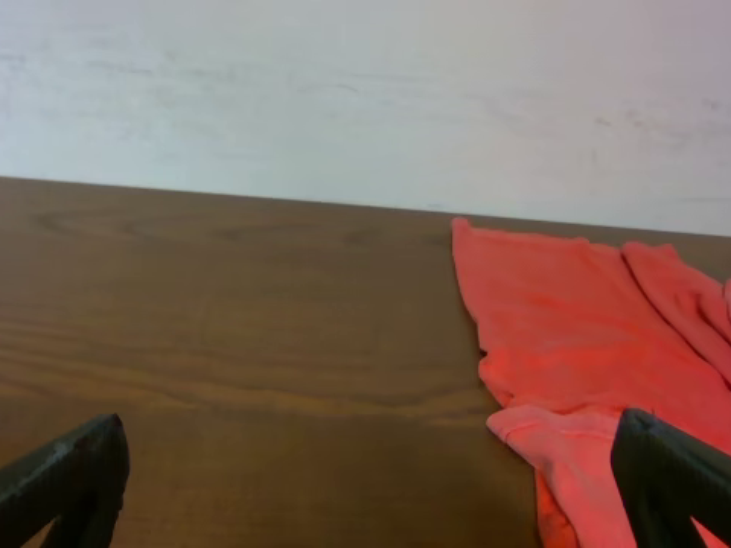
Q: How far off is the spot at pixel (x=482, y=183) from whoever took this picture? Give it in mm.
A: 587 mm
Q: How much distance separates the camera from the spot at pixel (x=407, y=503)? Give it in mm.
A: 271 mm
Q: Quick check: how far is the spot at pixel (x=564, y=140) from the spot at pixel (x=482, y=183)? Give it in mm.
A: 102 mm
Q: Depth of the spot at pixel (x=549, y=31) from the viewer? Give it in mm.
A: 506 mm
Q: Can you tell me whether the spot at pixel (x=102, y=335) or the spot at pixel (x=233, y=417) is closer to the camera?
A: The spot at pixel (x=233, y=417)
